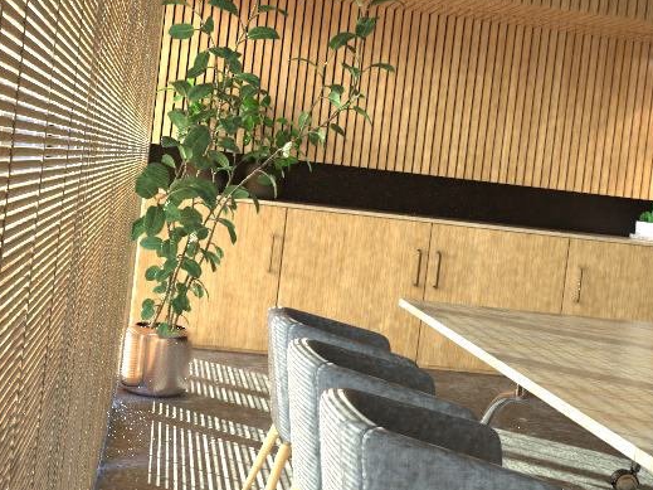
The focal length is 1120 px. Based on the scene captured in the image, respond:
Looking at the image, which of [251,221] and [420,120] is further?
[420,120]

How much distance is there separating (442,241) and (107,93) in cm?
663

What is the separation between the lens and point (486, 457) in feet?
11.6

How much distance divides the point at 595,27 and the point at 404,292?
112 inches

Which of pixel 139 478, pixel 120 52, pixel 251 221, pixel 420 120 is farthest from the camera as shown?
pixel 420 120

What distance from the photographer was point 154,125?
961 centimetres

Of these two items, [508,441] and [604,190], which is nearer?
[508,441]

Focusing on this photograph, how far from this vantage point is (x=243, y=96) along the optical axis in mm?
7638

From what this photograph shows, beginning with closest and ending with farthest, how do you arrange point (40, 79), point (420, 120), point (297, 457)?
point (40, 79) < point (297, 457) < point (420, 120)

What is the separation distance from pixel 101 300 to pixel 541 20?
21.9 ft

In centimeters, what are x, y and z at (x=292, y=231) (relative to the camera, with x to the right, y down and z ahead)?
(-28, -12, 924)

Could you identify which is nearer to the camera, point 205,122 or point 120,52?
point 120,52

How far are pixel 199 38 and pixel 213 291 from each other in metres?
2.29

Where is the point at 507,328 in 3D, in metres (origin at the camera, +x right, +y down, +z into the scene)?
(0.86, 0.39, 5.31)

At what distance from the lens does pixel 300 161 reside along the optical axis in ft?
32.9

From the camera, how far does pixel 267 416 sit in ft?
23.1

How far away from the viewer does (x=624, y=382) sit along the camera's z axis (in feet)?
13.4

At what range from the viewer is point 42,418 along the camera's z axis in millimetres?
2053

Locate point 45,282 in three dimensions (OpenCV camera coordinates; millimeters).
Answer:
(-461, 62, 1838)

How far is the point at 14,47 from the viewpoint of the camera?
1.20 metres

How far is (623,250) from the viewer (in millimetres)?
9656

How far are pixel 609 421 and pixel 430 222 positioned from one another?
240 inches

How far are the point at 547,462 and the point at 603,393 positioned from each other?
3.00 metres
